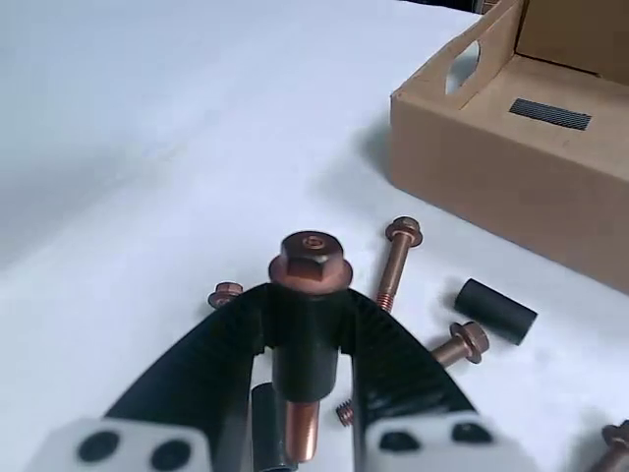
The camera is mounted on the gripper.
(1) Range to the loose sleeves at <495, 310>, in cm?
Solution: 20.5 cm
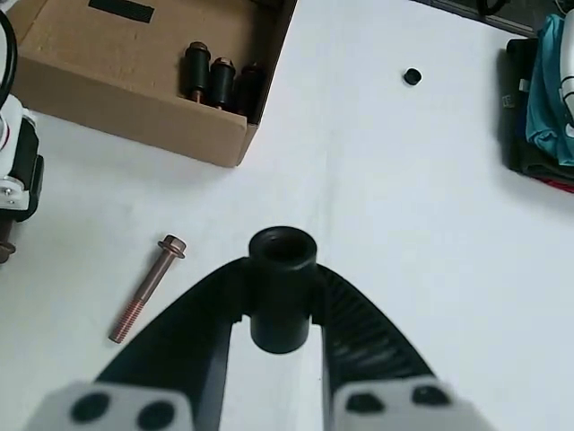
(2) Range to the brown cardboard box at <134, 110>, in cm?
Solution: 26.5 cm
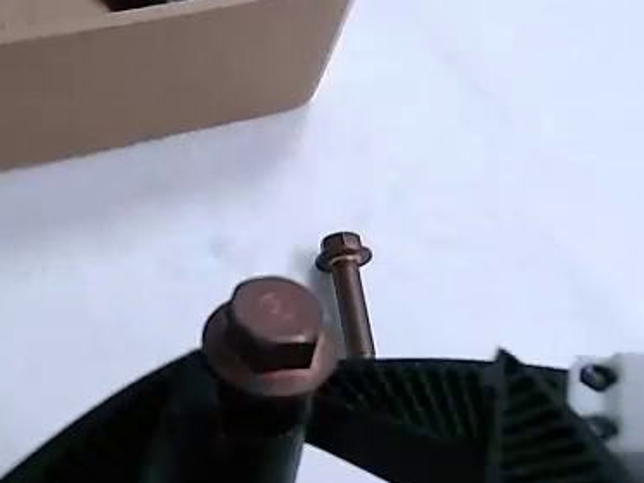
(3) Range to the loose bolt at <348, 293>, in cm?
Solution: 27.3 cm
